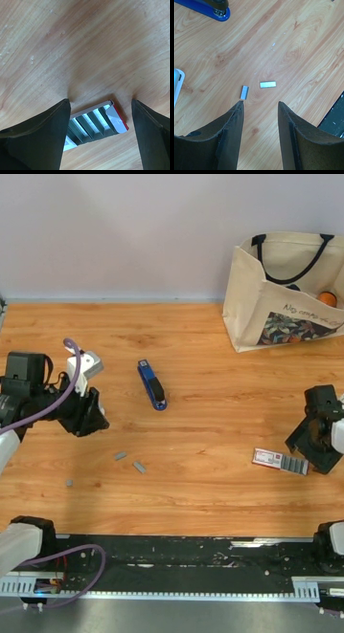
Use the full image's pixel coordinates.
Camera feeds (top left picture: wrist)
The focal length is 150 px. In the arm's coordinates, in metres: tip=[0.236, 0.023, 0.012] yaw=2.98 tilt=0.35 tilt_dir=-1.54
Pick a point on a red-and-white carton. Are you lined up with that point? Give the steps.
Red-and-white carton: at (94, 122)
Where the gripper would land: (96, 102)
Error right in the picture ≈ -0.002 m
Error up in the picture ≈ -0.023 m
Picture right, in the arm's axes = (cos(yaw), sin(yaw)) = (cos(2.98), sin(2.98)) = (-0.987, 0.161)
Picture up, in the arm's axes = (-sin(yaw), cos(yaw)) = (-0.161, -0.987)
Move = error right * picture right + error up * picture up = -0.002 * (-0.987, 0.161) + (-0.023) * (-0.161, -0.987) = (0.006, 0.022) m
Target = tip + move = (0.236, 0.023) + (0.006, 0.022) = (0.242, 0.045) m
Length of the move = sqrt(0.006^2 + 0.022^2) = 0.023 m
Lined up (within 0.02 m)? 0.023 >= 0.02, so no
